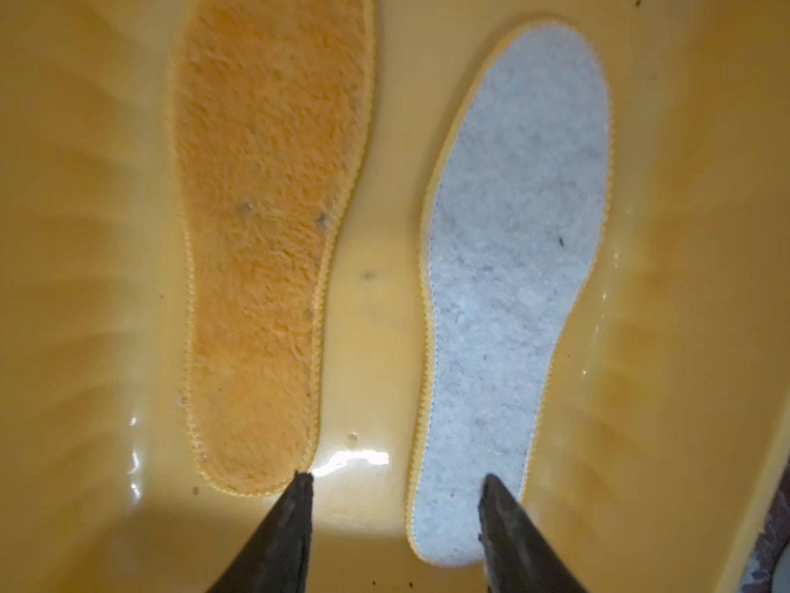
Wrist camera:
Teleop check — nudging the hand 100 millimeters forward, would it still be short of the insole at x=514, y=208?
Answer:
no
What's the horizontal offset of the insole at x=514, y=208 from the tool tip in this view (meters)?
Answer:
right 0.051 meters
